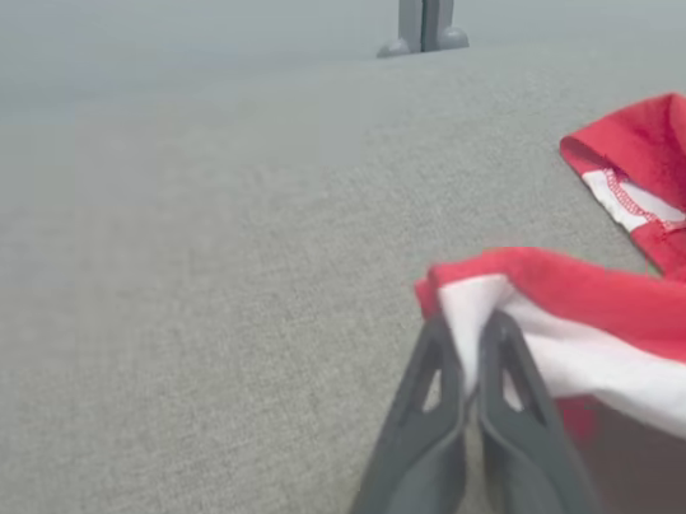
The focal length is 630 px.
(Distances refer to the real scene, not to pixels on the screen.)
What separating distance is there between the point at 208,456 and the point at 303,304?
0.06 metres

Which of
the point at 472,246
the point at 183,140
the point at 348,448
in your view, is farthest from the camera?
the point at 183,140

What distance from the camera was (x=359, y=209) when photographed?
0.924 feet

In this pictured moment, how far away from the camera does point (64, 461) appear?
0.21 m

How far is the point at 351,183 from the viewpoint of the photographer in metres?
0.29

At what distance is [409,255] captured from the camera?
0.26m

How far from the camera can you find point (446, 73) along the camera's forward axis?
0.39 metres

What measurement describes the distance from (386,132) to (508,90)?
0.290ft

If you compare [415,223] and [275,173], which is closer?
[415,223]

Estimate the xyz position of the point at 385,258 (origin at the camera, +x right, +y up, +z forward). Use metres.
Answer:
(0.017, -0.001, 0.257)

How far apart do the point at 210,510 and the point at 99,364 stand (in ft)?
0.23

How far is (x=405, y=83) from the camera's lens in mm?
376

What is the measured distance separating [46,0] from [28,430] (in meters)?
0.47

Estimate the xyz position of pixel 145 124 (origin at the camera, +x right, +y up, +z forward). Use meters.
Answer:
(-0.100, 0.069, 0.352)

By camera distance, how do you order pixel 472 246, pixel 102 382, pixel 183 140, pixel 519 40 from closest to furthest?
pixel 102 382
pixel 472 246
pixel 183 140
pixel 519 40

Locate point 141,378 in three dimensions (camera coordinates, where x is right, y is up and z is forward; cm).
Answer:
(-6.4, -4.0, 22.6)

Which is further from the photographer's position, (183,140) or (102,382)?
(183,140)

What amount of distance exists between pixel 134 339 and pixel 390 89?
206mm

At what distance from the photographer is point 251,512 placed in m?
0.19

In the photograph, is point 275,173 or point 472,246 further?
point 275,173

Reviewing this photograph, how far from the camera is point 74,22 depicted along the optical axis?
0.59 meters

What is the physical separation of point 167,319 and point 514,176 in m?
0.16

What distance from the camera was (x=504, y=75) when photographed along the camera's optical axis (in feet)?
1.25
